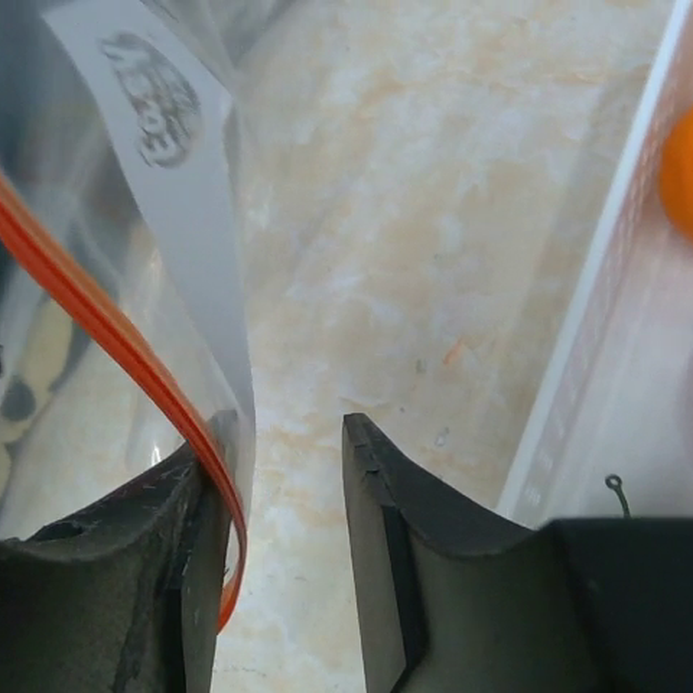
How far do the arm's fingertips sit from the white basket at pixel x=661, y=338? Round it. Write numbers in words.

nineteen centimetres

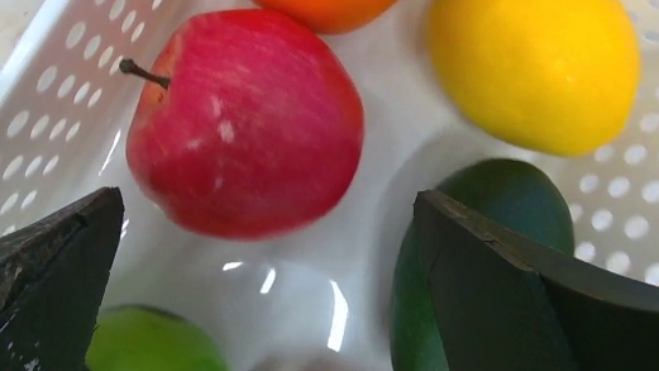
How far do the arm's fingertips sit from the red apple? Round it. Write numbers in words.

two centimetres

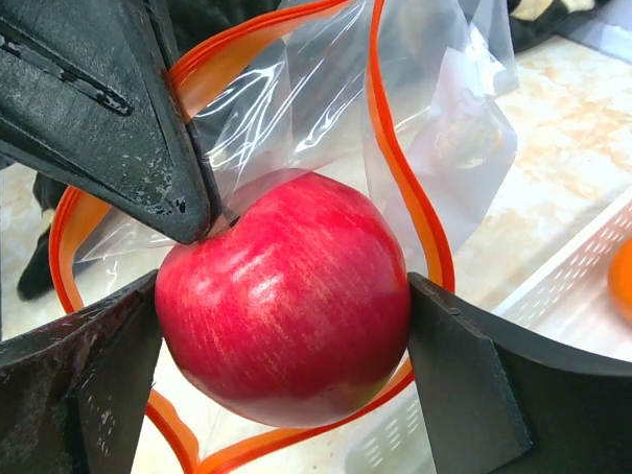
How far do the arm's fingertips sit from the white basket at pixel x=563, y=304? Round it. Write numbers in words.

twenty-five centimetres

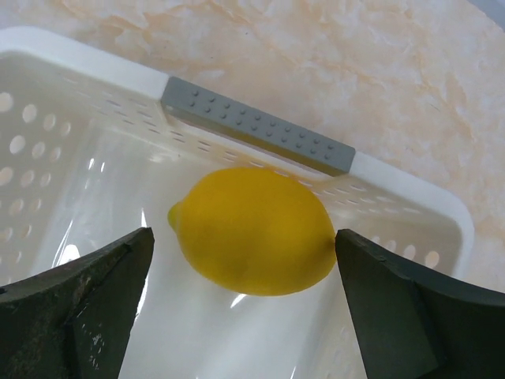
How far do the arm's fingertips sit from the white basket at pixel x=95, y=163? Round it. Write numbers in words.

eleven centimetres

